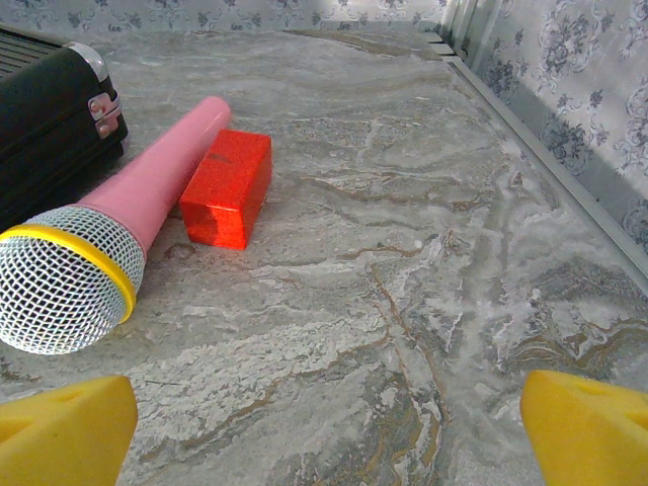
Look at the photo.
Estimate the gripper-frame move that brings the fingertips to the black case at pixel (64, 131). Tell me briefly.
Roughly 124 mm left, 41 mm up and 121 mm forward.

